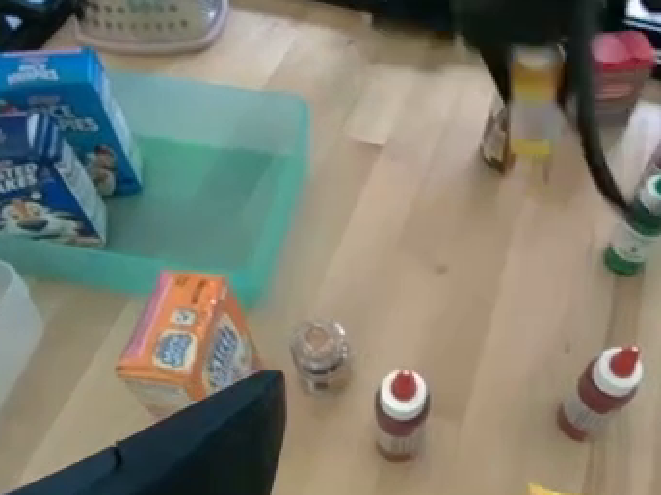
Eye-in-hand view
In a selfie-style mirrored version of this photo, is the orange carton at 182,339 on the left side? No
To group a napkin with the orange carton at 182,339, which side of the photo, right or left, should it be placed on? Left
